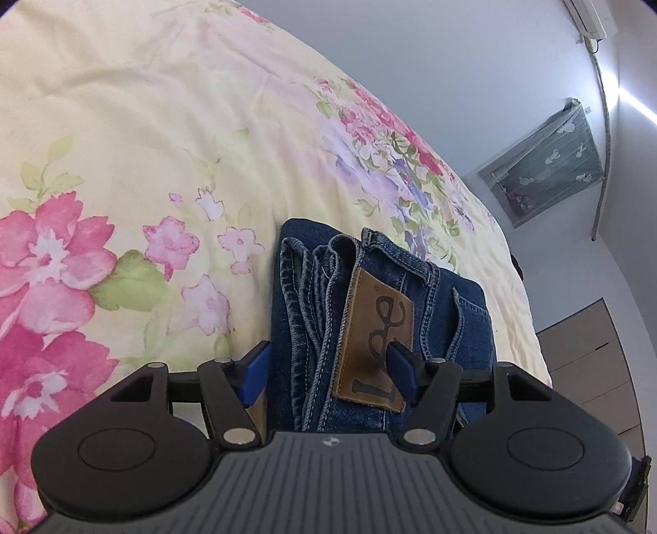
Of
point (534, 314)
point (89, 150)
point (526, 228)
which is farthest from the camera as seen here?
point (534, 314)

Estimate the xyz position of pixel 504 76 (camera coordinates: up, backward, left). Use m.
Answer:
(1.216, -1.364, -1.072)

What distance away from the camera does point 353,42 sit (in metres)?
1.27

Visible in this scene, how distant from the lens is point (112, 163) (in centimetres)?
13.8

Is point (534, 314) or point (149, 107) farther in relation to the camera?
point (534, 314)

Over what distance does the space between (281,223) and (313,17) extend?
1563 millimetres

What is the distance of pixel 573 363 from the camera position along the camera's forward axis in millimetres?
2138

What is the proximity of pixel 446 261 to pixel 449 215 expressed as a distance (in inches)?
6.34

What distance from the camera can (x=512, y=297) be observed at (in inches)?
24.53

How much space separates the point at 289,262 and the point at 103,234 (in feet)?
0.37

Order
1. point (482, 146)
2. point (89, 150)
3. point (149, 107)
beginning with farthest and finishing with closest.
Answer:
point (482, 146) → point (149, 107) → point (89, 150)

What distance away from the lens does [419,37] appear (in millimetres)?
1232

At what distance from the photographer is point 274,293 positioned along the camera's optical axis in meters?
0.19

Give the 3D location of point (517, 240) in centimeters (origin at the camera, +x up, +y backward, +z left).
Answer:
(32.3, -252.5, -178.3)

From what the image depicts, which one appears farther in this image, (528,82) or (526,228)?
(526,228)

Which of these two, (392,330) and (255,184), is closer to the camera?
(392,330)

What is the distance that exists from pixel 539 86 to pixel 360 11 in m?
1.25

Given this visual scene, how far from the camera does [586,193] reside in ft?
6.61

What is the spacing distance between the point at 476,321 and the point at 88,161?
32.2 centimetres

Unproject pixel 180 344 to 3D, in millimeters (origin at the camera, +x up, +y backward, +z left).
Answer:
(-34, -131, 72)

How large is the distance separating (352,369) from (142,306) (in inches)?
4.31

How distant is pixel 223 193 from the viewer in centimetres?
19.4

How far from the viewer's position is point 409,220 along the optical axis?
37.6 cm
